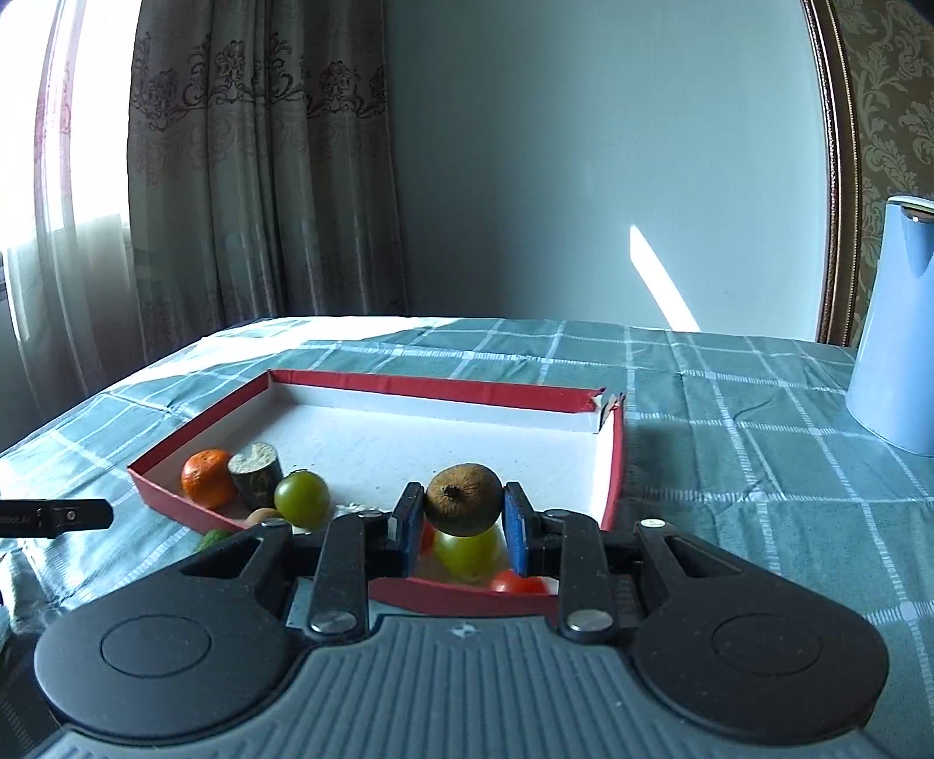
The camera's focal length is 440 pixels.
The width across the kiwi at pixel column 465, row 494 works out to 2.2 cm.
